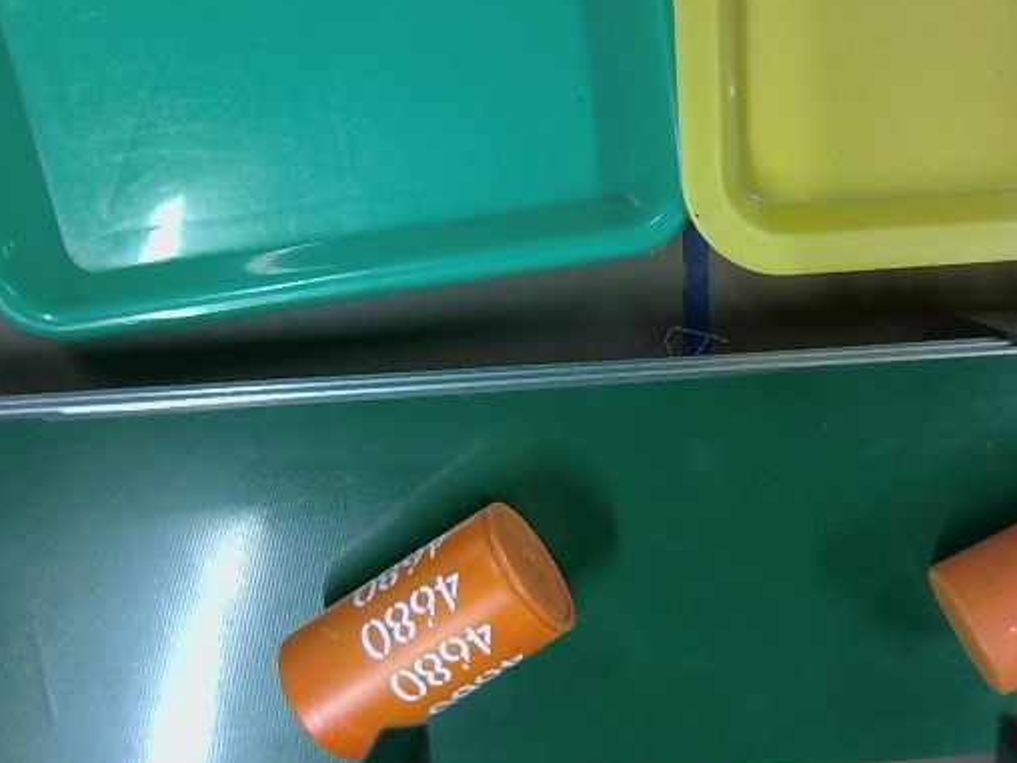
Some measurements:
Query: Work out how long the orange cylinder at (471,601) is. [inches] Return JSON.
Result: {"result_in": 3.5}
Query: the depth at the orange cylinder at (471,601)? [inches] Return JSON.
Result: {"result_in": 10.6}
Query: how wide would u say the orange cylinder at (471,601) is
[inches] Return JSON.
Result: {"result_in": 1.8}
